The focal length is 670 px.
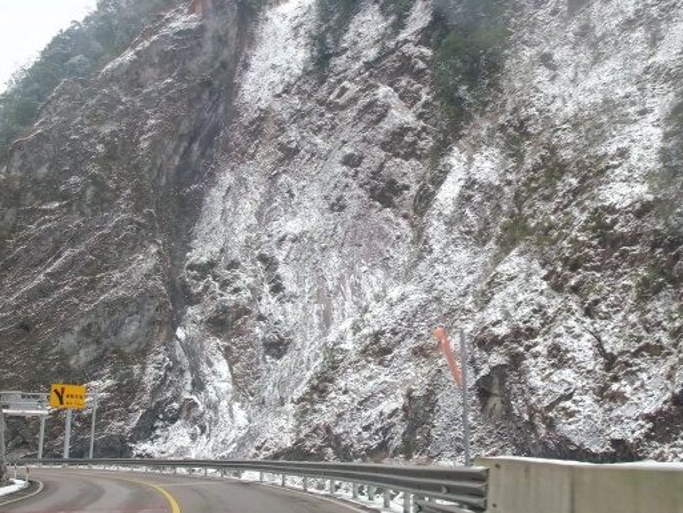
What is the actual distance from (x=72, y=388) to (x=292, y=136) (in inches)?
1004

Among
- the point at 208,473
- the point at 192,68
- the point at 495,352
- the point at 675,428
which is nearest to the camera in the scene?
the point at 675,428

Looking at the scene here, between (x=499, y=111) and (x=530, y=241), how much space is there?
1429cm

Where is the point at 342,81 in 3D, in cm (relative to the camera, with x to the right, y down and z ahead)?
(9, -1397, 5345)

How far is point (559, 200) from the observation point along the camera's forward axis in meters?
30.9

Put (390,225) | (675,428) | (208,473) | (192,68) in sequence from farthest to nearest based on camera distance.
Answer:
(192,68)
(390,225)
(208,473)
(675,428)

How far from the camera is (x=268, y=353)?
41320 millimetres

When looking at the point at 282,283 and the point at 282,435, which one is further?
the point at 282,283

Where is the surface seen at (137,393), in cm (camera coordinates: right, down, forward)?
(-1304, 878, 4204)

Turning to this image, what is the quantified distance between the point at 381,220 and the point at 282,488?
78.9 ft

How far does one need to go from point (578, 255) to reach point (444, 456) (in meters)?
9.53

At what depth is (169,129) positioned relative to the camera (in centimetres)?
5681

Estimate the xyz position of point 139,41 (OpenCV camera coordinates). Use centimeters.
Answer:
(-1943, -2058, 6306)

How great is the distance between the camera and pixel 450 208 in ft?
124

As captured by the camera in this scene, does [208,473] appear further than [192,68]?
No

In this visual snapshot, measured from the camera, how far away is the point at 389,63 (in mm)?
50909

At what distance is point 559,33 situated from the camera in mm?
42443

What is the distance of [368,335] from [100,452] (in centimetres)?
2055

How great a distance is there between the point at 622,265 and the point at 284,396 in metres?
19.8

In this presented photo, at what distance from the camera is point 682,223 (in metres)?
24.8

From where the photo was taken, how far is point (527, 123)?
3821 cm

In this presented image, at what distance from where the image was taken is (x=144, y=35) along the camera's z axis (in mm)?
63359

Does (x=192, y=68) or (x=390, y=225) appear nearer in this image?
(x=390, y=225)
